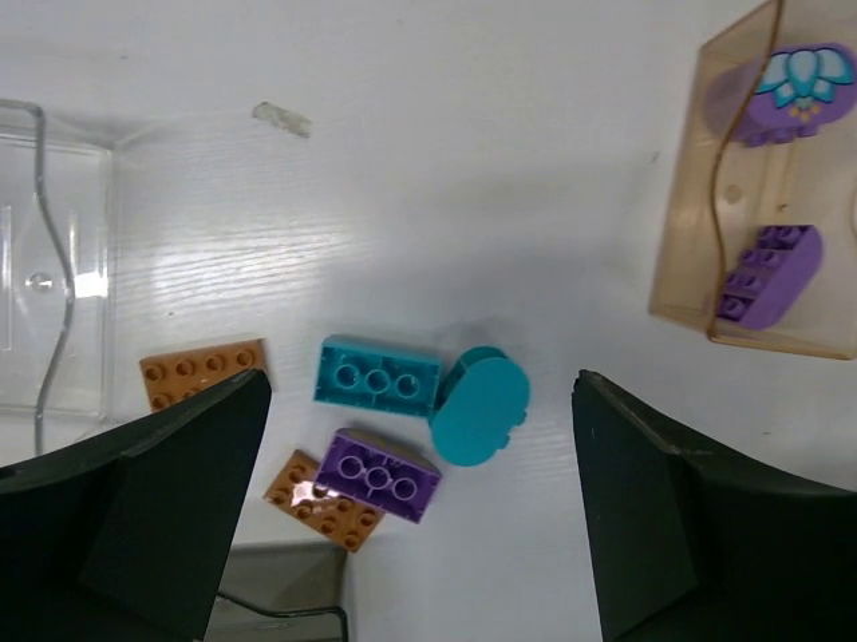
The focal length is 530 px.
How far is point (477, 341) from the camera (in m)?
0.300
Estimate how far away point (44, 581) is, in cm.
6.9
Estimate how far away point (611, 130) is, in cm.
28.8
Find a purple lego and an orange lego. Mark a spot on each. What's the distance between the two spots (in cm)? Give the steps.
Purple lego: at (774, 270), depth ≈ 27.3 cm
Orange lego: at (340, 518), depth ≈ 29.9 cm
Gap in the image plane ≈ 27.0 cm
Depth gap = 29.9 − 27.3 = 2.6 cm
Distance = √(gap in the image plane² + depth gap²) = √(27.0² + 2.6²) = 27.1 cm
